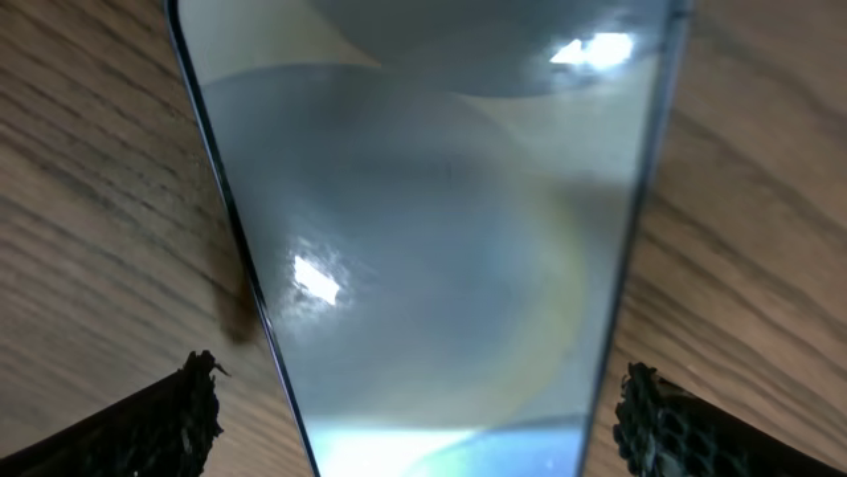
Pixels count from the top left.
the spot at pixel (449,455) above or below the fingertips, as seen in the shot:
Below.
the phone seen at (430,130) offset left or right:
Right 0.2 centimeters.
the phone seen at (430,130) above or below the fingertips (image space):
Above.
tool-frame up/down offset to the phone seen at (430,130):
Up 5.5 centimeters.
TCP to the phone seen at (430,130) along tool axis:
1.0 centimeters.
